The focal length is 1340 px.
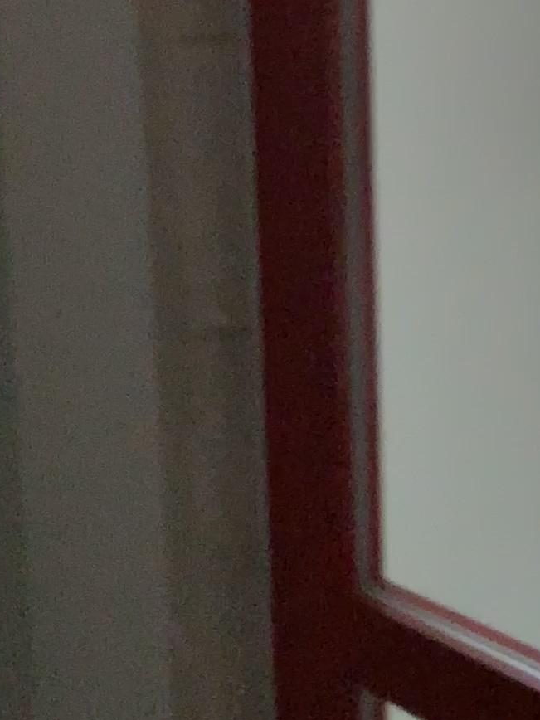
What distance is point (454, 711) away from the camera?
1288mm

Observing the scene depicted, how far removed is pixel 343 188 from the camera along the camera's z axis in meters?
1.27

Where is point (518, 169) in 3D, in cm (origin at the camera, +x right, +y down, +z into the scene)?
(34, -26, 180)

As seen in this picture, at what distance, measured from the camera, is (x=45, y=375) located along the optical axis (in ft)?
5.77

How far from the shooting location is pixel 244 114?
1.37 metres

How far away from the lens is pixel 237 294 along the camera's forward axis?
142 cm

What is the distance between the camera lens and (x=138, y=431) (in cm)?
156

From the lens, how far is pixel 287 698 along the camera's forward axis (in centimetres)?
147

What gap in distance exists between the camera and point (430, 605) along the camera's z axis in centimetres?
136

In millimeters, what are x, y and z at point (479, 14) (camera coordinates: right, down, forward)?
(276, -452, 1719)

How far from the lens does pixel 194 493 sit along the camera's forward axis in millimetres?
1513
